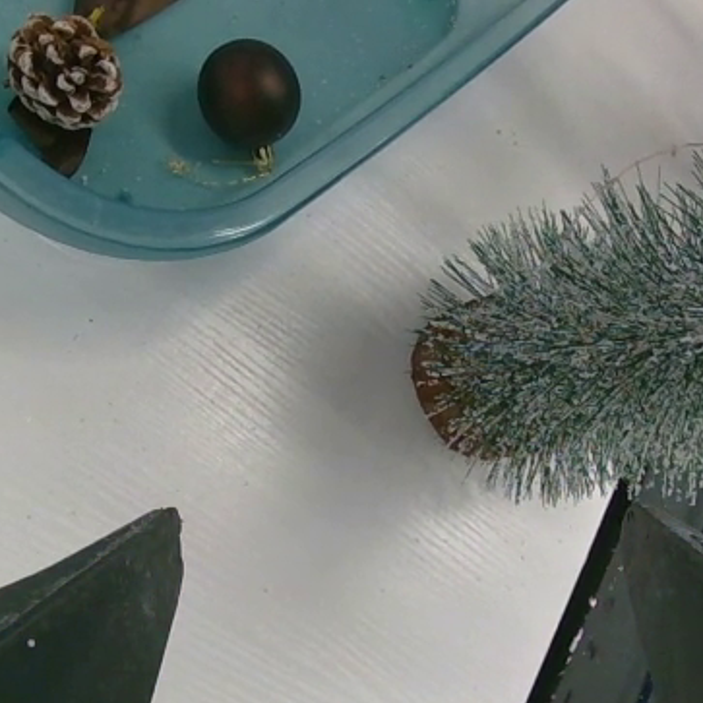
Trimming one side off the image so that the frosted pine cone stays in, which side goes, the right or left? right
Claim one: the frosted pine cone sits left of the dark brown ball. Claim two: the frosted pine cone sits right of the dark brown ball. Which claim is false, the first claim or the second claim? the second claim
